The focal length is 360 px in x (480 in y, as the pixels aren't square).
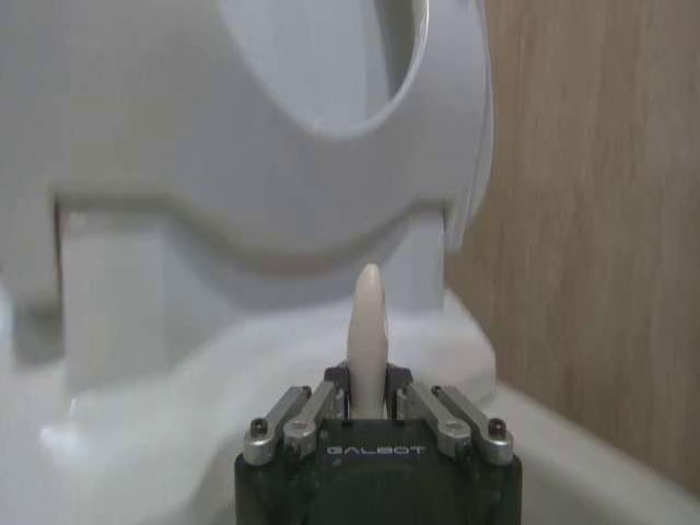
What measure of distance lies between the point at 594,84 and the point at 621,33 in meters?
0.06

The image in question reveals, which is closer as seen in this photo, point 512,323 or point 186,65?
point 186,65

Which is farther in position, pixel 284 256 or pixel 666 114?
pixel 666 114

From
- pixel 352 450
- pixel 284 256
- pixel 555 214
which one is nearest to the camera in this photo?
pixel 352 450

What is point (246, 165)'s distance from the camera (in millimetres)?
226

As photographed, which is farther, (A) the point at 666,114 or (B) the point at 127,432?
(A) the point at 666,114

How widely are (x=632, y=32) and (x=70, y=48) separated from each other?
68.0cm

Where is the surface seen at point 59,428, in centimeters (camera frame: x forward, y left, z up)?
(15.3, 12.5, -5.2)

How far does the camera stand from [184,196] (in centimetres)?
20.9

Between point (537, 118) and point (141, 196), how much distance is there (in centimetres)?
65.4

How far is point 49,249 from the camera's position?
161mm

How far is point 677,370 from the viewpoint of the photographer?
0.49 meters

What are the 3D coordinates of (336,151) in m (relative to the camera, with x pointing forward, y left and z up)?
(0.261, 0.011, 0.063)

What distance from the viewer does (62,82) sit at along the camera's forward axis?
0.510 feet

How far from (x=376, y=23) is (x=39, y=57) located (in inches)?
11.05

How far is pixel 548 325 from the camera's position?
0.63m

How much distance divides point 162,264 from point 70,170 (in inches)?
2.21

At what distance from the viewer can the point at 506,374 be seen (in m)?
0.69

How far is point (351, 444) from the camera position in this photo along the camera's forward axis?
118 mm

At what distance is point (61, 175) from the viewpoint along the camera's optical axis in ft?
0.53

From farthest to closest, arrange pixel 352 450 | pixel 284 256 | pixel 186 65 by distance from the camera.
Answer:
pixel 284 256, pixel 186 65, pixel 352 450

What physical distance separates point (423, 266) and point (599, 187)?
40.2 cm

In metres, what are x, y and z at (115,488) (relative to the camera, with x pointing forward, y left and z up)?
(0.145, 0.096, -0.068)
